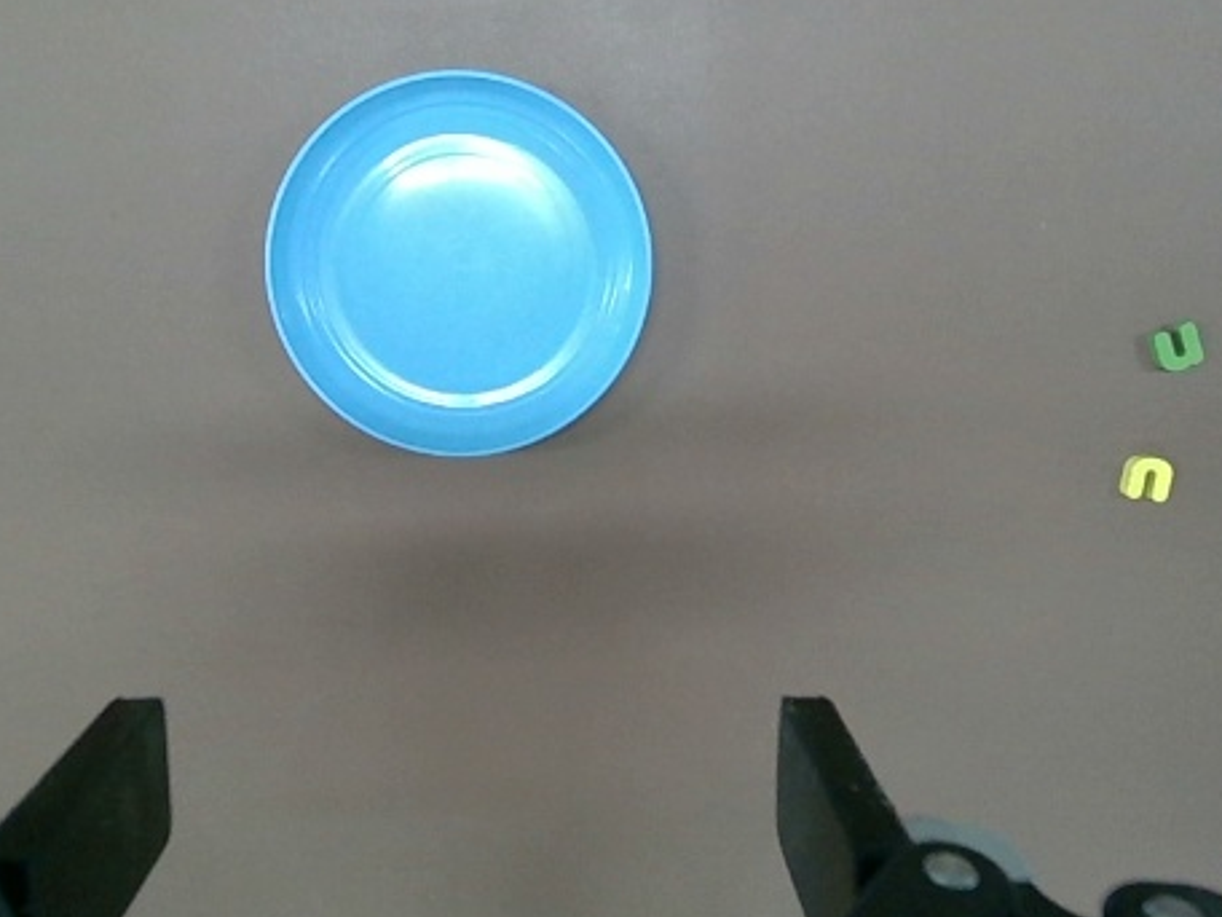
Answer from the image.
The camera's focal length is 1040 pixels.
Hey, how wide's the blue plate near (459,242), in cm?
19.6 cm
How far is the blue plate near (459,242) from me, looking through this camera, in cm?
54.7 cm
